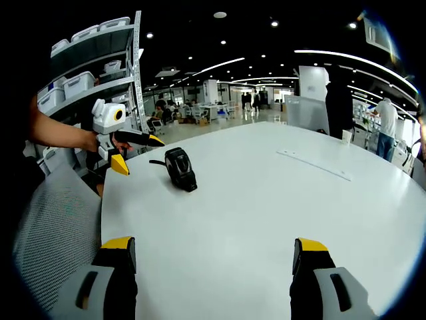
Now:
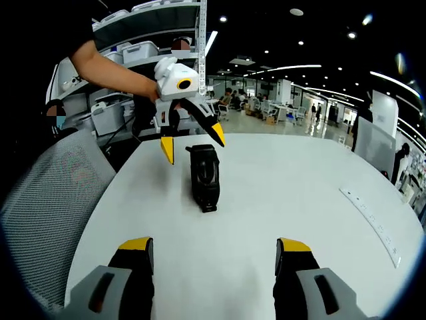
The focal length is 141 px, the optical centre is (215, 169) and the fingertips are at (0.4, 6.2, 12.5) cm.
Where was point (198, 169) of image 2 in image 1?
[177, 163]
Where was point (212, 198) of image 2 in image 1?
[191, 180]
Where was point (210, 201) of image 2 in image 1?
[191, 182]
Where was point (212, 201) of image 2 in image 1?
[192, 182]
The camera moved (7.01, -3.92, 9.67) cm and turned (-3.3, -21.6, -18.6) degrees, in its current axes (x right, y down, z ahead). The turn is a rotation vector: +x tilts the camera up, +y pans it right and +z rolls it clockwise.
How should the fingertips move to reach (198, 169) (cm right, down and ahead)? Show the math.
Match in image 1: (177, 163)
Lens distortion: small
Without the rotation = (177, 163) rotated by (3.3, 21.6, 18.6) degrees = (235, 152)
Parallax in x = 235 - 198 = 37 px
Pixels from centre = 235 - 215 = 20 px
Depth = (focal length * move right - pixels from centre * move ahead) / parallax = (141 * 7.01 - 20 * 9.67) / 37 = (988.41 - 193.4) / 37 = 795.01 / 37 = 21.5 cm
Right of the camera = (x - centre x) * depth / focal length = (198 - 215) * 21.5 / 141 = -2.6 cm
Down from the camera = (y - centre y) * depth / focal length = (169 - 169) * 21.5 / 141 = 0.0 cm
Offset = (right, down, depth) - fingertips = (-2.6, 0.0, 21.5) - (0.4, 6.2, 12.5) = (-3.0, -6.2, 9.0) cm
If I closed now, would that point be between the fingertips? no
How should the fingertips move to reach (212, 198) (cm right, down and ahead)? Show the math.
Match in image 1: (191, 180)
Lens distortion: small
Without the rotation = (191, 180) rotated by (3.3, 21.6, 18.6) degrees = (243, 172)
Parallax in x = 243 - 212 = 31 px
Pixels from centre = 243 - 215 = 28 px
Depth = (focal length * move right - pixels from centre * move ahead) / parallax = (141 * 7.01 - 28 * 9.67) / 31 = (988.41 - 270.76) / 31 = 717.65 / 31 = 23.1 cm
Right of the camera = (x - centre x) * depth / focal length = (212 - 215) * 23.1 / 141 = -0.5 cm
Down from the camera = (y - centre y) * depth / focal length = (198 - 169) * 23.1 / 141 = 4.8 cm
Offset = (right, down, depth) - fingertips = (-0.5, 4.8, 23.1) - (0.4, 6.2, 12.5) = (-0.9, -1.4, 10.6) cm
If I closed now, would that point be between the fingertips? no
